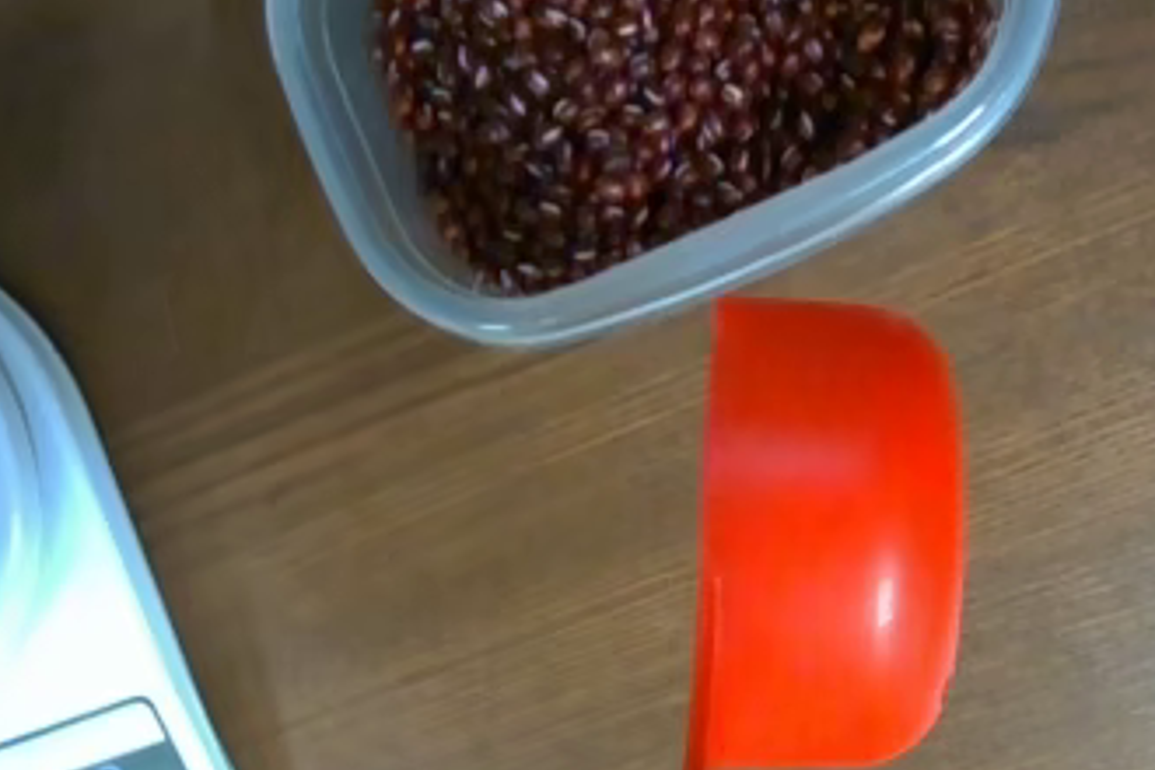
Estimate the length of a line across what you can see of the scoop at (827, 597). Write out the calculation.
Real size: about 2.5 cm
Edges: (701, 588), (955, 608)
Size in pixels = sqrt((955 - 701)^2 + (608 - 588)^2) = 255 px
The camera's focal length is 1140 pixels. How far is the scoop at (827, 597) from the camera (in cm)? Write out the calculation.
Distance from the camera = focal length * real size / size in pixels = 1140 * 2.5 / 255 = 11.2 cm
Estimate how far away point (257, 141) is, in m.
0.333
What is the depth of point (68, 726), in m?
0.343
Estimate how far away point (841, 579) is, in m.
0.106
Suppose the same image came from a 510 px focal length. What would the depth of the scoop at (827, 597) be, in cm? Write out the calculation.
Distance from the camera = focal length * real size / size in pixels = 510 * 2.5 / 255 = 5.0 cm
